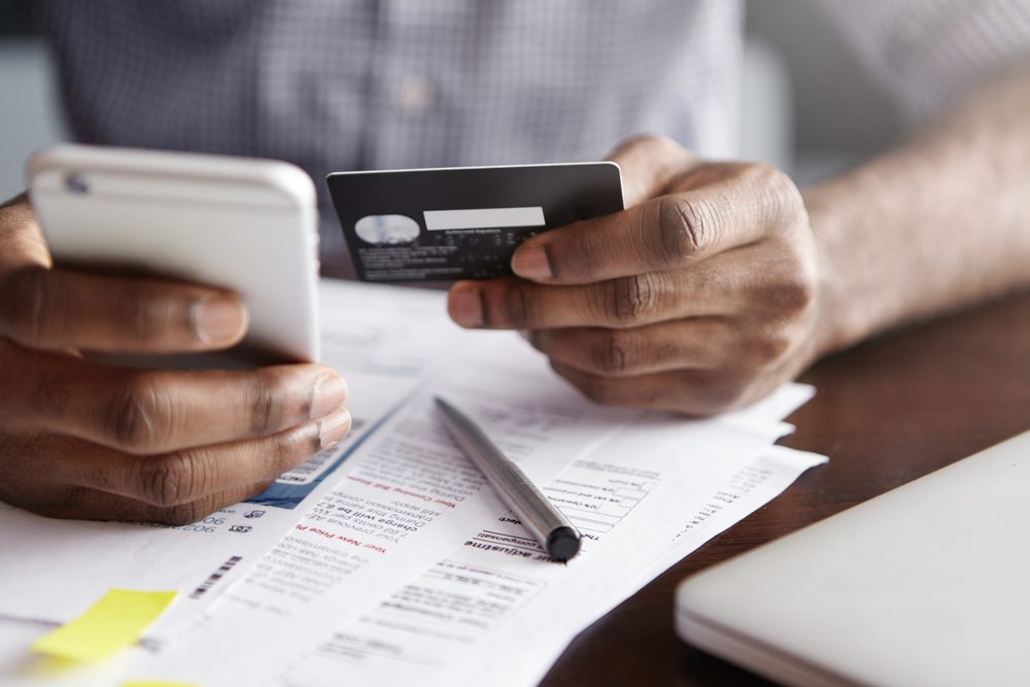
What's the silver ballpoint pen near (x=514, y=485)'s width?
Answer: 0.010 m.
The black credit card near (x=461, y=215): how long?
[A] 0.251 m
[B] 0.147 m
[C] 0.086 m
[D] 0.427 m
Answer: C
Need to know the nearer one: the white smartphone near (x=192, y=229) or the black credit card near (x=461, y=215).
[A] the black credit card
[B] the white smartphone
Answer: B
the depth at the silver ballpoint pen near (x=514, y=485)?
[A] 0.417 m
[B] 0.799 m
Answer: A
